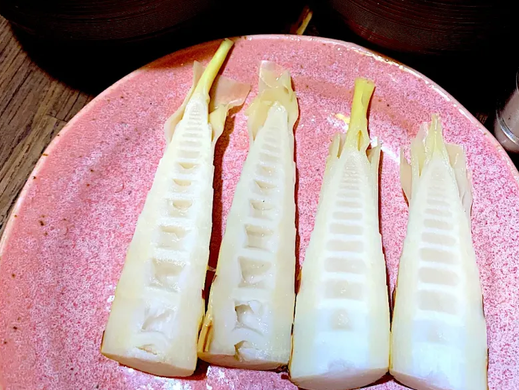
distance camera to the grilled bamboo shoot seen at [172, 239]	277 millimetres
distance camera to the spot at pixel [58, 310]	273 millimetres
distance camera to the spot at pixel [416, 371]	258 millimetres
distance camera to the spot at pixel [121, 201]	292 millimetres
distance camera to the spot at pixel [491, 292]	275 millimetres
